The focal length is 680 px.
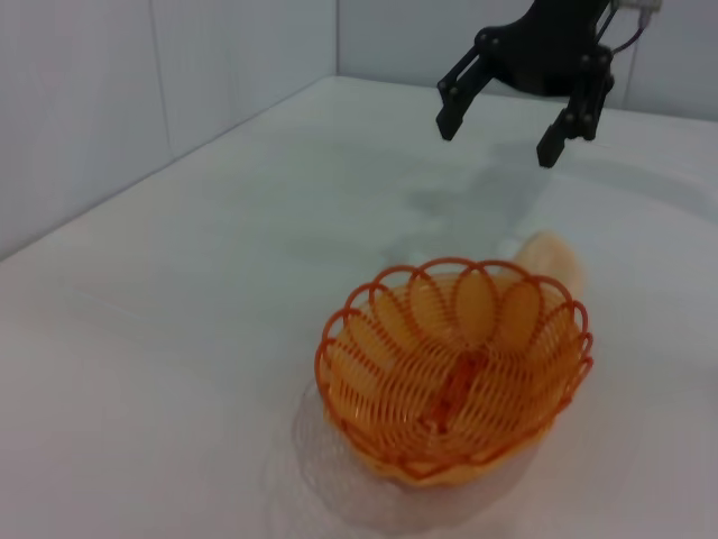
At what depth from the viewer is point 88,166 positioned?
1.843ft

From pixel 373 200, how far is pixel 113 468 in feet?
1.130

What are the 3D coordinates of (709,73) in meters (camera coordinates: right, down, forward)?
(0.420, -0.233, 0.810)

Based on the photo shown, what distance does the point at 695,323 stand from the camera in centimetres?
45.7

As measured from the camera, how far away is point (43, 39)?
1.609 feet

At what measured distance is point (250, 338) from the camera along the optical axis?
43.0 centimetres

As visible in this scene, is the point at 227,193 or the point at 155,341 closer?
the point at 155,341

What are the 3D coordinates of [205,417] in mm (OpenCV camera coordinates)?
(-78, 78, 369)

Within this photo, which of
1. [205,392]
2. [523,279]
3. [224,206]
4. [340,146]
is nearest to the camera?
[205,392]

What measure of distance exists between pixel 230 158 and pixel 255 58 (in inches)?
5.58

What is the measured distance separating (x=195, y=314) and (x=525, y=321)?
0.697ft

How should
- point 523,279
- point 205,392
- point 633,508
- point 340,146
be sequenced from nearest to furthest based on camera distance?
point 633,508
point 205,392
point 523,279
point 340,146

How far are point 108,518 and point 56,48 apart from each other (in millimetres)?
351

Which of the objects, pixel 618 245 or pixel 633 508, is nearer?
pixel 633 508

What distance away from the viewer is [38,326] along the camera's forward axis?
17.19 inches

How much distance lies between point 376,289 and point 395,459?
120mm

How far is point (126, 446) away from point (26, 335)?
5.00 inches

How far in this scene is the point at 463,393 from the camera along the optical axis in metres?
0.382

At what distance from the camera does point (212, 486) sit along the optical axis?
1.077ft

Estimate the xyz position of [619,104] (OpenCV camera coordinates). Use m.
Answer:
(0.335, -0.209, 0.861)

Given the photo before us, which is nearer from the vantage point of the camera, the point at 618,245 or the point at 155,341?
the point at 155,341

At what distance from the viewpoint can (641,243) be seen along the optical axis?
0.553 meters

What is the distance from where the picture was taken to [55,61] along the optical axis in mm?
506
